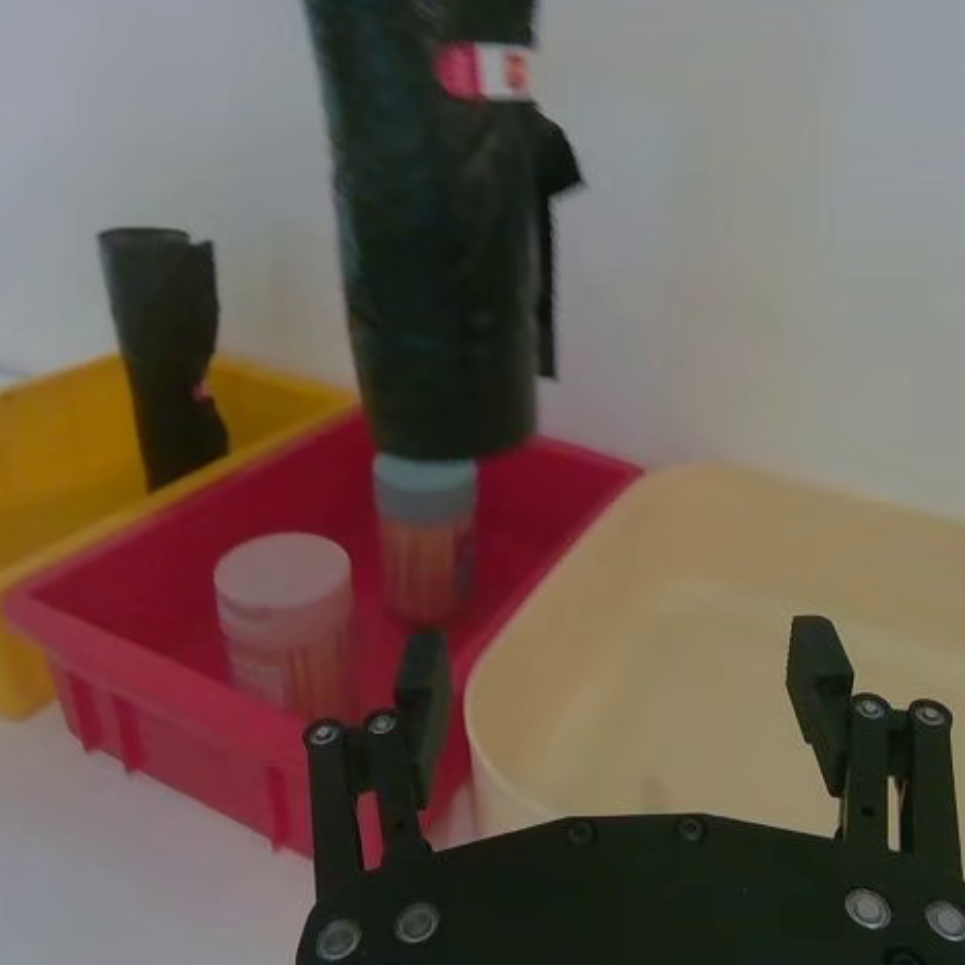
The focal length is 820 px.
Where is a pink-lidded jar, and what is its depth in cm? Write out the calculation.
Position in the image: (279, 583)
Opposite edges: (225, 628), (351, 626)
Size in the image = √((351 - 225)² + (628 - 626)²) = 126 px
True size ≈ 4.6 cm
Depth = focal length · true size / size in the image = 820 · 4.6 / 126 = 29.9 cm
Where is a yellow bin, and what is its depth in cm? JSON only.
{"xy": [32, 474], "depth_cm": 48.0}
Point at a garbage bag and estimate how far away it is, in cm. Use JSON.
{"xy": [160, 277], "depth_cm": 41.9}
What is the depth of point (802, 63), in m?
0.353
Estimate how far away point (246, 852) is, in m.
0.290
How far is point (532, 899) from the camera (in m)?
0.104
